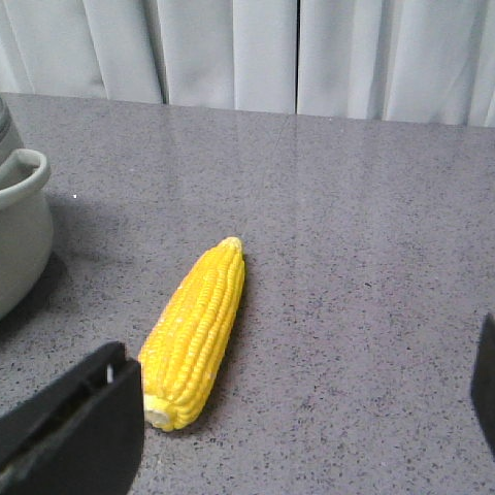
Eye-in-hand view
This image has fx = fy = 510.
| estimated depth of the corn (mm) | 317 |
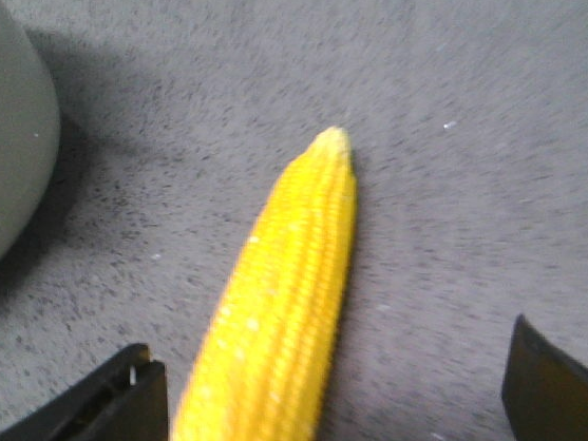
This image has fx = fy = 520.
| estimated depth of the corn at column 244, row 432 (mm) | 181 |
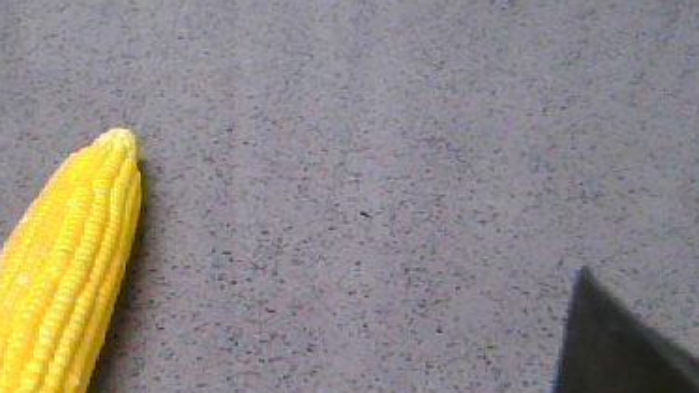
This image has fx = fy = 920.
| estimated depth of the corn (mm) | 318 |
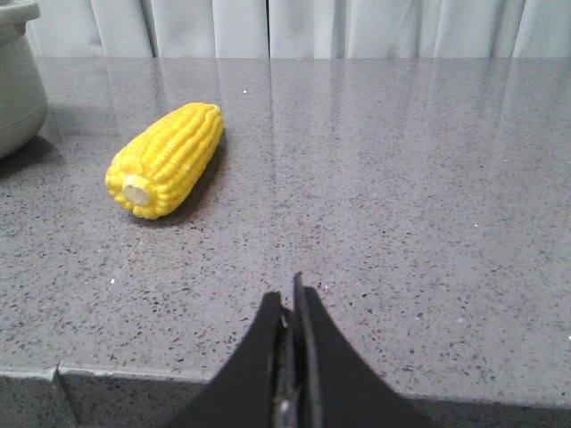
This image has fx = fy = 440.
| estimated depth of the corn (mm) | 270 |
